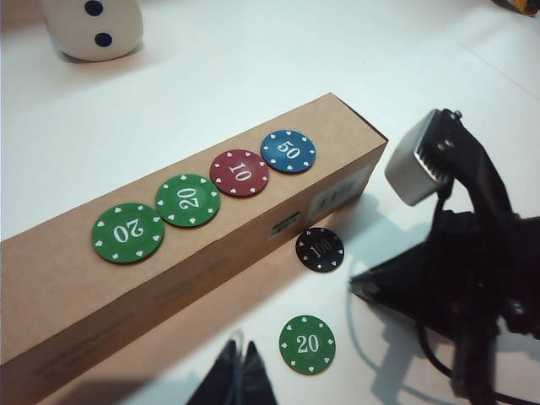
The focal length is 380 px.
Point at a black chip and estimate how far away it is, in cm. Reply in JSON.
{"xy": [319, 248], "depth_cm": 30.4}
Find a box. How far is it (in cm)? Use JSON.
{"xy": [73, 305], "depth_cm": 19.3}
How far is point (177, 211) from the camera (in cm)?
22.8
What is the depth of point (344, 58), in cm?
44.8
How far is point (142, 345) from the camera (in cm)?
24.9
